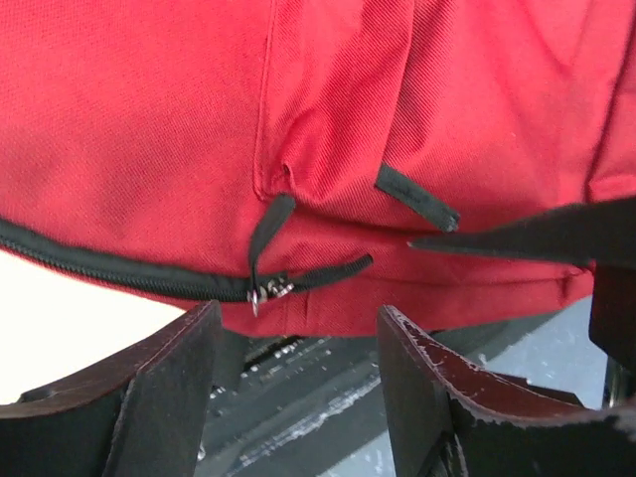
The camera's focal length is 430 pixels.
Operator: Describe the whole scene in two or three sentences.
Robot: A red fabric item with a black zipper and black fabric tabs fills the upper part of the view. Two dark gripper fingers reach in from the bottom, with a gap between them, and a dark pointed object extends in from the right. A bright white area is at the lower left, and a dark surface and a speckled grey one show below the fabric.
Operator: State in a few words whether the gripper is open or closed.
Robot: The gripper is open.
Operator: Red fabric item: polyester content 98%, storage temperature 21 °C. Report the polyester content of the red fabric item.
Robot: The polyester content of the red fabric item is 98%.
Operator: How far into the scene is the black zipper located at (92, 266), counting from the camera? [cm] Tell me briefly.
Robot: Somewhere near 18 cm.
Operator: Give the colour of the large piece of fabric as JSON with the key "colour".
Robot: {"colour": "red"}
